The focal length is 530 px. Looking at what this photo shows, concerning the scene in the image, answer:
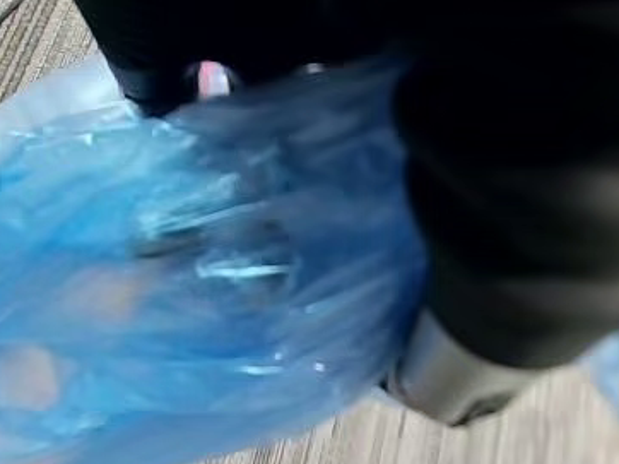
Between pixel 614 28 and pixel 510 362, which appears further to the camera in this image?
pixel 510 362

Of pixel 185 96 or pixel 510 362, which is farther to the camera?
pixel 185 96

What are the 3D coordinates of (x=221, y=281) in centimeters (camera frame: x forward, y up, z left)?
(10.7, -1.0, 1.7)

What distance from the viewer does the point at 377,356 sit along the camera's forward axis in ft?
0.35

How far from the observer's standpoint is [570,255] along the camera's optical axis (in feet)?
0.20

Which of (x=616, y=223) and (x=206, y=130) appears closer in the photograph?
(x=616, y=223)

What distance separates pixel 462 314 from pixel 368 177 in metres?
0.03

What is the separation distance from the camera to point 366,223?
3.88 inches

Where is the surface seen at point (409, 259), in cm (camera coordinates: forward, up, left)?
(9.7, -0.5, -1.9)

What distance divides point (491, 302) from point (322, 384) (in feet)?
0.16

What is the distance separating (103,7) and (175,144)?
3.1cm

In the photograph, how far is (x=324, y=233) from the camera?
0.330 ft

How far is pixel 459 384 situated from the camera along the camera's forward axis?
95 mm

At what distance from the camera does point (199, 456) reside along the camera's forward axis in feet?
0.39

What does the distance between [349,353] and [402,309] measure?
0.01 m

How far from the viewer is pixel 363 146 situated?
0.10 metres

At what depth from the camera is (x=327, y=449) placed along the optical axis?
2.533 feet

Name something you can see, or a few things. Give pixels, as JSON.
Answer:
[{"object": "blue bag", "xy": [123, 309]}]
